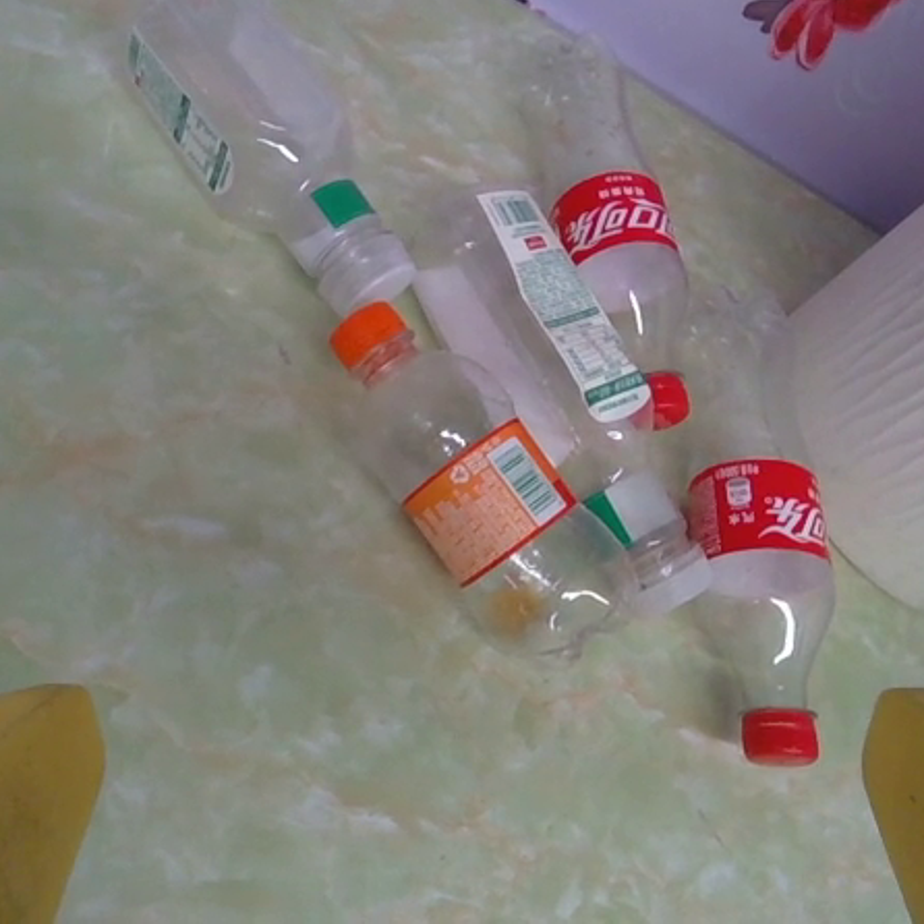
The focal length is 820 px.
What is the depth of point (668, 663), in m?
0.371
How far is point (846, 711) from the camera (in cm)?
40.8
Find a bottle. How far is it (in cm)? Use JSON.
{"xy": [245, 110], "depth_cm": 33.1}
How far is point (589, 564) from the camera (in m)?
0.300
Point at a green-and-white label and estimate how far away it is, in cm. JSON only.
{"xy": [612, 386], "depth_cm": 35.0}
